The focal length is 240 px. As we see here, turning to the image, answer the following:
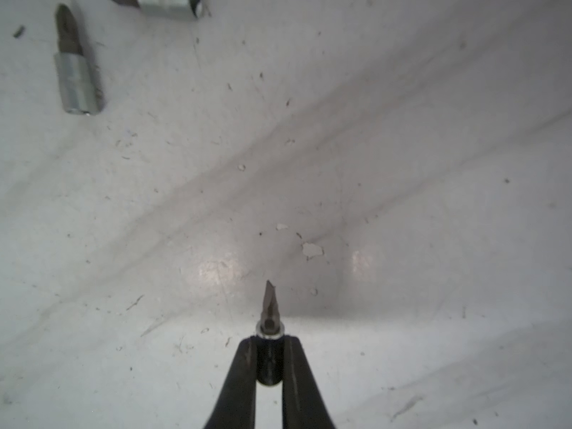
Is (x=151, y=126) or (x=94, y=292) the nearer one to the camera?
(x=151, y=126)

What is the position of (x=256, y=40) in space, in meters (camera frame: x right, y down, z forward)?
(-0.010, -0.056, 0.082)

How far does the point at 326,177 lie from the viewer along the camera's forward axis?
0.307 feet

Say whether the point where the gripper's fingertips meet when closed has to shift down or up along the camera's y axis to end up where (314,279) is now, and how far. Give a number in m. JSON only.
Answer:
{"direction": "up", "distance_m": 0.024}

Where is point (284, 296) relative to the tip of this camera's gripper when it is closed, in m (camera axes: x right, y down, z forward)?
(0.004, -0.016, 0.014)

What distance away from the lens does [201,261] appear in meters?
0.106

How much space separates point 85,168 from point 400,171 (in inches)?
5.03

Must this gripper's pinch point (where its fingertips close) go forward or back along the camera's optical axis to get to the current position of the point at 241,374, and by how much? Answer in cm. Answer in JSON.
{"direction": "back", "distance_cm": 2.3}

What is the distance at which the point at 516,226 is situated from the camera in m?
0.095

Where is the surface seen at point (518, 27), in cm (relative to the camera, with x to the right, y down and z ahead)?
(7.2, -5.4, 7.9)

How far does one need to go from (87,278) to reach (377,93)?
0.486 ft

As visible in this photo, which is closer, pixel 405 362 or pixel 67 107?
pixel 67 107

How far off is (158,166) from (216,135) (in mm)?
28

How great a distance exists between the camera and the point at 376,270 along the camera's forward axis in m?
0.103

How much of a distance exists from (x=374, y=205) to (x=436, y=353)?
7.1cm

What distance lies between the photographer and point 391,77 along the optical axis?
0.084 m

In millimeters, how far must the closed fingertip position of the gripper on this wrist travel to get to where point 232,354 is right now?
35

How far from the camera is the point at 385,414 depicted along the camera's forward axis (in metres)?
0.123

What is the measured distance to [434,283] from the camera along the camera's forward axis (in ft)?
0.337

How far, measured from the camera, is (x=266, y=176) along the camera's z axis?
0.310ft

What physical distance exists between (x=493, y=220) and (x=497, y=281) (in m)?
0.025

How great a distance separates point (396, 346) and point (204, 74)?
0.133 m

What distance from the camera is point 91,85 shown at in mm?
85

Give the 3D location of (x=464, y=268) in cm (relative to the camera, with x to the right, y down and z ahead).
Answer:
(7.1, 2.0, 10.0)
